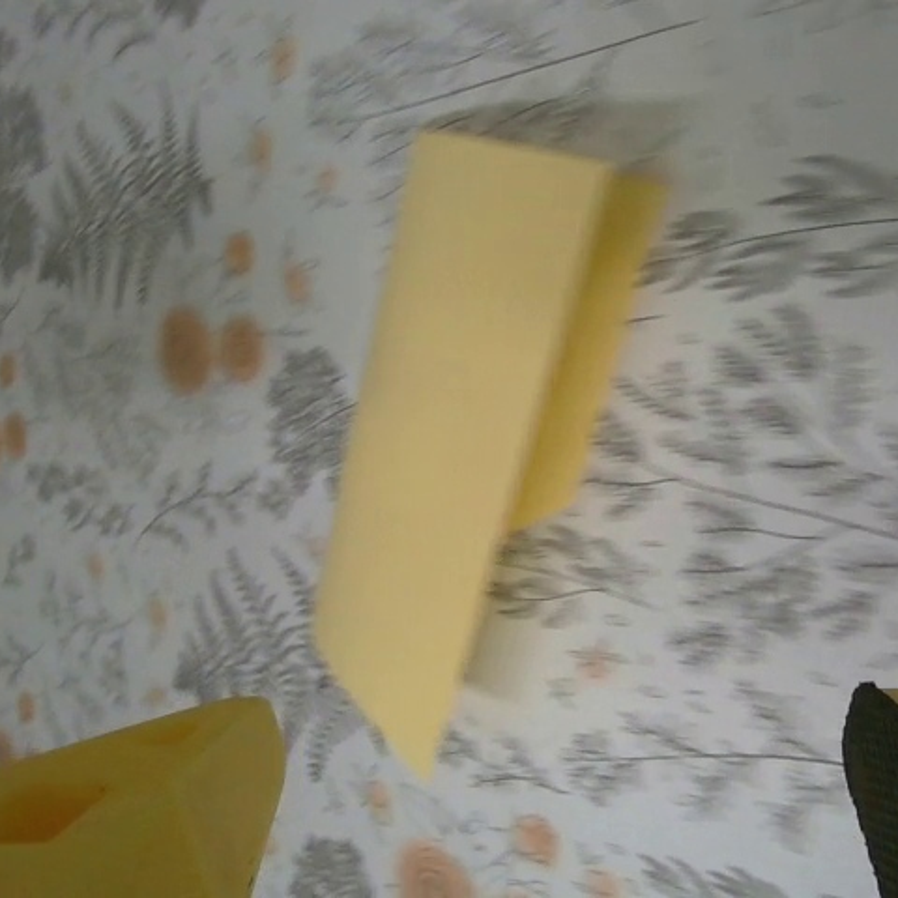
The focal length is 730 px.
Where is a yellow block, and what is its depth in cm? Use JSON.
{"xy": [502, 270], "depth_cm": 20.8}
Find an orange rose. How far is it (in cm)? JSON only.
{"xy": [427, 869], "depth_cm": 27.3}
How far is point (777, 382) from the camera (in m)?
0.193
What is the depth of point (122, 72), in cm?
33.8
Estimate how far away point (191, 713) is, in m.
0.084
